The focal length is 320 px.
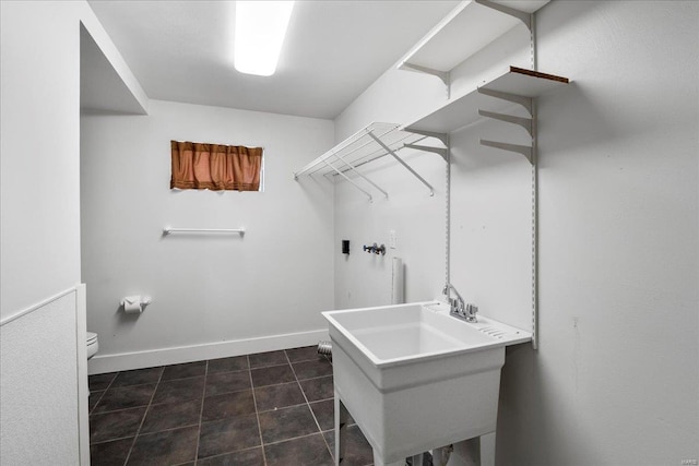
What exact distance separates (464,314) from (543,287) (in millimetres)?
373

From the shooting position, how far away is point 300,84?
262cm

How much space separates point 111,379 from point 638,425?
3410 millimetres

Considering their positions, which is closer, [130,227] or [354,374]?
[354,374]

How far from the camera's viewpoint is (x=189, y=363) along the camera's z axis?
9.86ft

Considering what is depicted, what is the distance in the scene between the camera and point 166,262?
118 inches

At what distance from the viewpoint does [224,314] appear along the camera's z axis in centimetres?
317

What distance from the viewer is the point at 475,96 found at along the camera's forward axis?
1203 mm

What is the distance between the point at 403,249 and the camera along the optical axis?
2.17 metres

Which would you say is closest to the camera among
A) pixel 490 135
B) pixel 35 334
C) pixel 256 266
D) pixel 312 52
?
pixel 35 334

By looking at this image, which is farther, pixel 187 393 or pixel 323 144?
pixel 323 144

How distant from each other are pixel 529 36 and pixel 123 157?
3.15 meters

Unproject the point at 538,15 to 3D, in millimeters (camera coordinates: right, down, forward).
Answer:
(728, -836, 1229)

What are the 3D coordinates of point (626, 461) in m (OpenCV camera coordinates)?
(0.83, 0.68, 0.96)

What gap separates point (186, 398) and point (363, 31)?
279 centimetres

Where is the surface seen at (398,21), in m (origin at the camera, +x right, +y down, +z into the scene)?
(0.27, -1.18, 1.78)

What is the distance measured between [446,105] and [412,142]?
0.74 m

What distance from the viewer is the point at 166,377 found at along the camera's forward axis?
108 inches

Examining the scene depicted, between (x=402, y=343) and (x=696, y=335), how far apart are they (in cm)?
107

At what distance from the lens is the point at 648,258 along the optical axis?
2.99 feet

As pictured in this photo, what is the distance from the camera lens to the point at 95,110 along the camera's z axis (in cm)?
274

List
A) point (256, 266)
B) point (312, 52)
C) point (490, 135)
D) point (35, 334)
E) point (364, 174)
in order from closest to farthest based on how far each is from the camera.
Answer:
point (35, 334) < point (490, 135) < point (312, 52) < point (364, 174) < point (256, 266)
